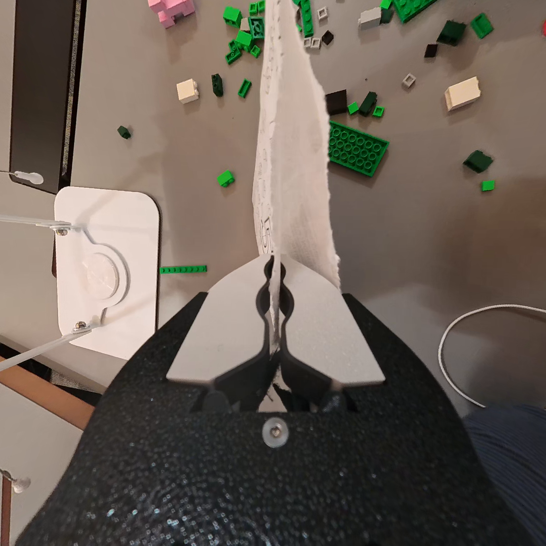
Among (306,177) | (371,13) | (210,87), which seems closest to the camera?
(306,177)

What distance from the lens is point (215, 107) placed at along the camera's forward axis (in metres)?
0.249

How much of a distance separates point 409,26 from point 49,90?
0.422 m

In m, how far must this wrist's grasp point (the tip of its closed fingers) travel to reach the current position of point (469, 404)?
0.250

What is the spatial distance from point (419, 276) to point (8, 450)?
616 millimetres

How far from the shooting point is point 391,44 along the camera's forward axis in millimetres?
203

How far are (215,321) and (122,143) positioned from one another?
31.4 cm

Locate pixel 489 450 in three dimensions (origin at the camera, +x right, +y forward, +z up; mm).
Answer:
(144, 153, -118)

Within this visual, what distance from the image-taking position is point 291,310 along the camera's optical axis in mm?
90

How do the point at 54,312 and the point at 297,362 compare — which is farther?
the point at 54,312

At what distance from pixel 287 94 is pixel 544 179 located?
24.1cm

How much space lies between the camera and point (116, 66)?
0.888ft

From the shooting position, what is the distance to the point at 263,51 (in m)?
0.229

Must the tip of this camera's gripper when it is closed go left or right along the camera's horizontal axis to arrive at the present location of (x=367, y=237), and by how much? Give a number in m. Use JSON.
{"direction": "right", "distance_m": 0.094}

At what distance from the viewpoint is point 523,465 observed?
0.465 ft

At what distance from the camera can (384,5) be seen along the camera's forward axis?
19.7 cm

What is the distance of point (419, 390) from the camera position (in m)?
0.062

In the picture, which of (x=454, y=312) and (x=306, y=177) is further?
(x=454, y=312)

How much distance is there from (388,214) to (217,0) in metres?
0.279

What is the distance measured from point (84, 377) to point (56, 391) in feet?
0.120

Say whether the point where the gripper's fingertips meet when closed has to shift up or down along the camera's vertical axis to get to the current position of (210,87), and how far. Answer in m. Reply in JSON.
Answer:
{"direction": "up", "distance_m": 0.191}

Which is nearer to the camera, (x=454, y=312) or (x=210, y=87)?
(x=454, y=312)

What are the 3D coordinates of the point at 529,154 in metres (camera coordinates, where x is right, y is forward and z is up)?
(0.212, 0.189, 0.098)

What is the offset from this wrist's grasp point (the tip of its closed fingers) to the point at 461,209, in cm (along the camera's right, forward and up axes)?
(16.9, 6.2, 4.8)

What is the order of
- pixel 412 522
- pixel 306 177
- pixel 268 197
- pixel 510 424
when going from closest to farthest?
1. pixel 412 522
2. pixel 306 177
3. pixel 268 197
4. pixel 510 424

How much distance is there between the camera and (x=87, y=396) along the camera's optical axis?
35.5 cm

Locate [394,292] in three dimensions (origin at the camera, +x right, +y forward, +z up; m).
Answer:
(0.122, 0.229, -0.019)
